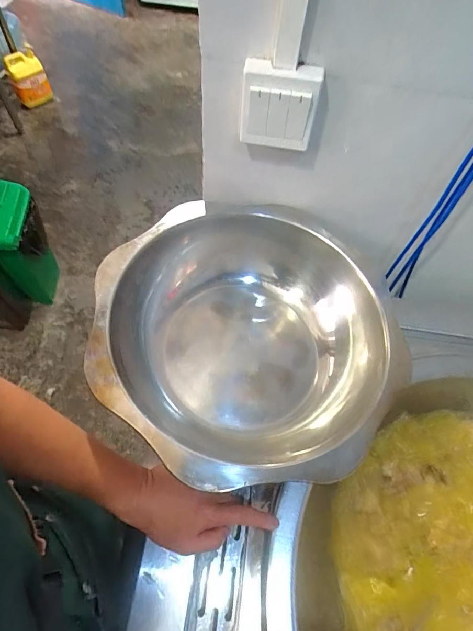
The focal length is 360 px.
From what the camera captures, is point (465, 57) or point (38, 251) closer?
point (465, 57)

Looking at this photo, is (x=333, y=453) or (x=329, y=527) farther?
(x=329, y=527)

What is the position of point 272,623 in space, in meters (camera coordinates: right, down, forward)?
(0.038, 0.324, 0.384)

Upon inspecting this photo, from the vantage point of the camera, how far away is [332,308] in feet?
1.531

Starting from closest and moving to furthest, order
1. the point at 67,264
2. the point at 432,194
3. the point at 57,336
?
the point at 432,194
the point at 57,336
the point at 67,264

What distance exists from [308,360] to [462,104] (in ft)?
1.173

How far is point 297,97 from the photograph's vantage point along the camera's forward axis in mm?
390

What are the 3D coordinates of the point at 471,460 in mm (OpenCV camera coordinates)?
(336, 207, 522)

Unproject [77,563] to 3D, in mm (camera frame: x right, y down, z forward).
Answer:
(-142, 221, 325)

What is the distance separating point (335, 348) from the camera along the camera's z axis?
459mm

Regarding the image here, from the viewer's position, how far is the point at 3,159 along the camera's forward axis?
2071 mm

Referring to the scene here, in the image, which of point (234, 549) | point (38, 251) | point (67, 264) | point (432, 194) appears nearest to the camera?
point (234, 549)

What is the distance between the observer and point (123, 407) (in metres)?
0.378

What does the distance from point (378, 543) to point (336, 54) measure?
607mm

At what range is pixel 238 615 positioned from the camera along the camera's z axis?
426 mm

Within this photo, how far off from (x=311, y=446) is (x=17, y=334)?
4.874 ft

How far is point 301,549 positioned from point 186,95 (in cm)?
251.8

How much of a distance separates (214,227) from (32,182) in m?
1.965

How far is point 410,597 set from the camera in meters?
0.481

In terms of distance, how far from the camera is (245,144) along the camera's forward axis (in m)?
0.459

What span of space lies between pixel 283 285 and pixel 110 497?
1.154 ft

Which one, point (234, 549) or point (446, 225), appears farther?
point (446, 225)

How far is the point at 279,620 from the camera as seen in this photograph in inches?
15.26
